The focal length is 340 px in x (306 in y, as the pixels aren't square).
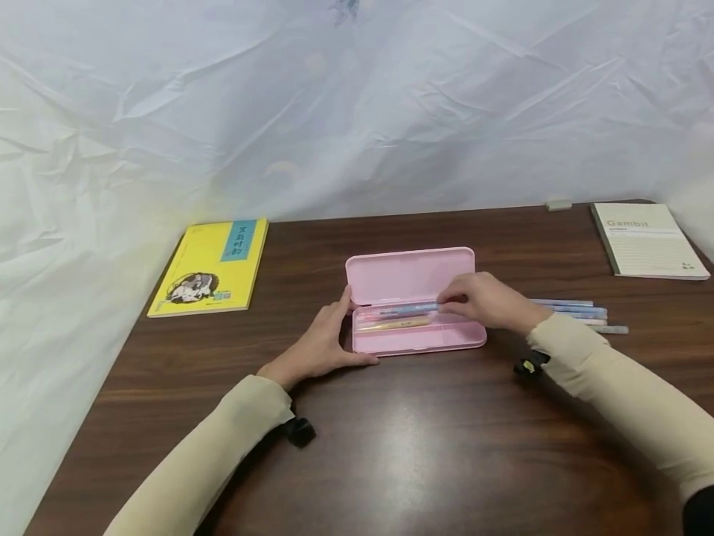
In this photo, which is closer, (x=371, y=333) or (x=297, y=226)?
(x=371, y=333)

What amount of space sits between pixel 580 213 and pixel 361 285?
1.584 feet

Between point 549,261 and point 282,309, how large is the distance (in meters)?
0.47

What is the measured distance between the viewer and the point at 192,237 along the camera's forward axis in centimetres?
74.2

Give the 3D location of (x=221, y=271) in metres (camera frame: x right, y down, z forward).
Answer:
(-0.248, 0.006, 0.671)

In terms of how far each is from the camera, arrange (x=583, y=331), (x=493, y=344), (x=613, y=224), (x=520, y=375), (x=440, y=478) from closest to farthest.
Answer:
(x=583, y=331) → (x=440, y=478) → (x=520, y=375) → (x=493, y=344) → (x=613, y=224)

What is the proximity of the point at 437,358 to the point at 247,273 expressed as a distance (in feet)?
1.24

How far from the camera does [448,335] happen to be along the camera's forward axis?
20.47 inches

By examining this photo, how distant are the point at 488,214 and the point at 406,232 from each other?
177 millimetres

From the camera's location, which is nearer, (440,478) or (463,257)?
(440,478)

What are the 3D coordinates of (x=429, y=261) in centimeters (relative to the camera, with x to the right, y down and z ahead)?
(11.4, -1.1, 53.0)

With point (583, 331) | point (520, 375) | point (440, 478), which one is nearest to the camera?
point (583, 331)

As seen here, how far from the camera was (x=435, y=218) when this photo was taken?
27.66 inches

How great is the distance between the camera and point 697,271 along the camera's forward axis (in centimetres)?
51.2

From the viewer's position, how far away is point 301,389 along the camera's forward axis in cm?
50.2

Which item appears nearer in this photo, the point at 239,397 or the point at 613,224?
the point at 239,397

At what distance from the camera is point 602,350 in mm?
340

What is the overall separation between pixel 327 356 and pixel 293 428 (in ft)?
0.33

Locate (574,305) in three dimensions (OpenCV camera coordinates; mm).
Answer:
(345, 66, 510)

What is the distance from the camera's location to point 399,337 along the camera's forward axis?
1.739ft

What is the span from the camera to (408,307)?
20.31 inches

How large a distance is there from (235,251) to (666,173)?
2.723 feet

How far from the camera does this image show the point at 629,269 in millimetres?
537
